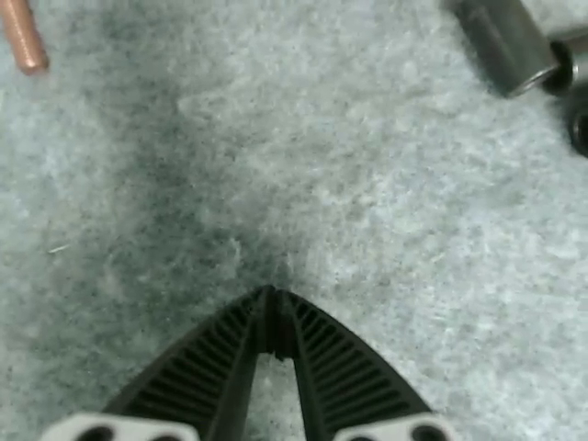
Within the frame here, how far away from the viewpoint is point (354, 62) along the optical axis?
0.463ft

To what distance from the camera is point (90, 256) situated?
0.14 meters

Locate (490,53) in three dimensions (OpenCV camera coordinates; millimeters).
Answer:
(58, -52, 131)

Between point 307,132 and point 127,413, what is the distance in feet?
0.31

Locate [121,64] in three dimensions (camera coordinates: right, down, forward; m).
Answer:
(-0.063, -0.054, 0.143)

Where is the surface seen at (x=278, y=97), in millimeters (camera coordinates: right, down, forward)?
(-9, -42, 140)

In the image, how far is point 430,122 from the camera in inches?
5.41

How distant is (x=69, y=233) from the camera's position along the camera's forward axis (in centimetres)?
13.6

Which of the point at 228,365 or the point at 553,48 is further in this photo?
the point at 553,48

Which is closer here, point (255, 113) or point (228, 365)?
point (228, 365)

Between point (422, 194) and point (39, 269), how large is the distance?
0.414 ft

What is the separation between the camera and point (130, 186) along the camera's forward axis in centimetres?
13.7

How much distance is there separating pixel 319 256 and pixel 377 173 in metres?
0.03

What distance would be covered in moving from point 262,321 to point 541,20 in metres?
0.14

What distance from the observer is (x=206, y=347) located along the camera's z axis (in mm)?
97

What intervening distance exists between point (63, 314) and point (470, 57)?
158 mm

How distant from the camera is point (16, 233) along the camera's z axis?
0.447 ft

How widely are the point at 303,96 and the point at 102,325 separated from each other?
0.10m

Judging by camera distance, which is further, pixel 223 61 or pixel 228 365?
pixel 223 61

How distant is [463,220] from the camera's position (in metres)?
0.13

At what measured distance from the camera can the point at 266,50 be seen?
14.3 cm
